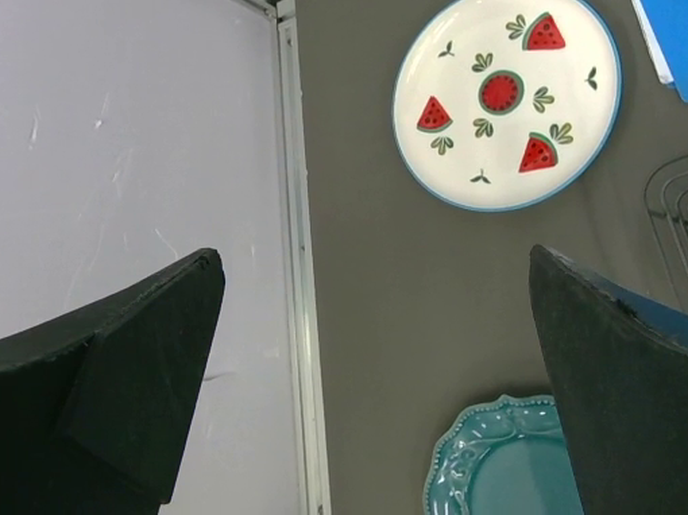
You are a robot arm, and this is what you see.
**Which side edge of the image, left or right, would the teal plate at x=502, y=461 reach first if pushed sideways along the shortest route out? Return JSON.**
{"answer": "right"}

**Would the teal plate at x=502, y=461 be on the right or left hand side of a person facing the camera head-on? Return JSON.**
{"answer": "left"}

